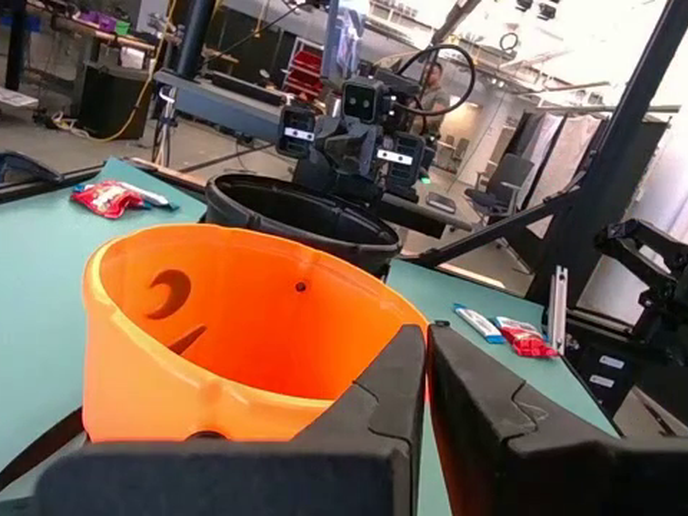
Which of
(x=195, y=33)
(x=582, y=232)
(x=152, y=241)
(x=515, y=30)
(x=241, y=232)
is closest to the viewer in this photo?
(x=152, y=241)

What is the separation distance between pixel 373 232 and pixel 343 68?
607 mm

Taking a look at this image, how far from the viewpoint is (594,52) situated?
3.869 meters

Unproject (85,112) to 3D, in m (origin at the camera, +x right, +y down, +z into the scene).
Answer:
(-2.232, -1.260, 4.213)

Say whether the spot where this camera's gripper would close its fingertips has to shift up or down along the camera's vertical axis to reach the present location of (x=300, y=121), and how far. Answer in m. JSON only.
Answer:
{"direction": "up", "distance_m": 0.196}

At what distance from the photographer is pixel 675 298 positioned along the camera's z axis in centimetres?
70.9

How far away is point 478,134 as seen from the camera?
4.331 m

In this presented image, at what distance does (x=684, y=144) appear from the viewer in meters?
3.280

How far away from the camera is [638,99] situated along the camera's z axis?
722 mm

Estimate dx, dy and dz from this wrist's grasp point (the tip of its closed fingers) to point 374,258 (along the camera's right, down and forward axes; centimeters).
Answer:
(0.8, -1.9, 30.4)

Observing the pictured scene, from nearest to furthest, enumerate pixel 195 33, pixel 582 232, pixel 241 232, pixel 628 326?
1. pixel 241 232
2. pixel 582 232
3. pixel 628 326
4. pixel 195 33

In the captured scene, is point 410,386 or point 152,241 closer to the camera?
point 410,386

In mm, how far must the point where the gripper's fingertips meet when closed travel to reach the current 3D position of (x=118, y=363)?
120

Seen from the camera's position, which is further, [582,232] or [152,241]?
[582,232]

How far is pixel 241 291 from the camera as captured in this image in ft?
1.045

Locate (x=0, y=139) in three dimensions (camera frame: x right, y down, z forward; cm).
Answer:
(-238.1, -82.3, 342.9)

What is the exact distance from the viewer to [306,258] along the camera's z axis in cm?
31.3

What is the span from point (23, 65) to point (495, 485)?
5.349 m

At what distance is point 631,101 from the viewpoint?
0.724 meters

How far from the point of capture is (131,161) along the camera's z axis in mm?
828

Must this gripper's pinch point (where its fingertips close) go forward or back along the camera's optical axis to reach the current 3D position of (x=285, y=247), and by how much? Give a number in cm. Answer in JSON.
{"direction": "forward", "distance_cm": 20.7}

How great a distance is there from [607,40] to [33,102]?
188.05 inches

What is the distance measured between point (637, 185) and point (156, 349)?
169.99 inches

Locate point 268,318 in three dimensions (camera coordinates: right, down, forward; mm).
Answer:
(-51, 42, 322)

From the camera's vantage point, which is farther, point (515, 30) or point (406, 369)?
point (515, 30)

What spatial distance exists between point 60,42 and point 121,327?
17.176ft

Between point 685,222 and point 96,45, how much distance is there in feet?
16.763
